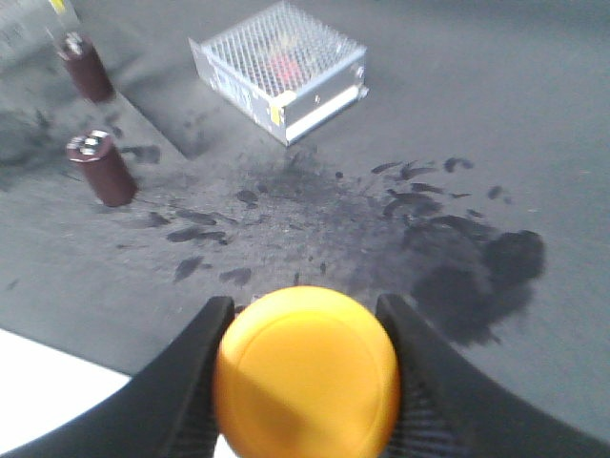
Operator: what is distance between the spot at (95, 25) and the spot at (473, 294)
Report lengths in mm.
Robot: around 475 millimetres
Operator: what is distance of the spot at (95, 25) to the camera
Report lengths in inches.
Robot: around 20.5 inches
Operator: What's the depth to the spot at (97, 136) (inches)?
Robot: around 13.0 inches
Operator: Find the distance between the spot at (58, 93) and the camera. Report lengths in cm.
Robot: around 44.8 centimetres
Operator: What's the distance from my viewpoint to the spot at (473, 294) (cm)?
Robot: around 30.4 centimetres
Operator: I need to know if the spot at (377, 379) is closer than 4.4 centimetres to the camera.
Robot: no
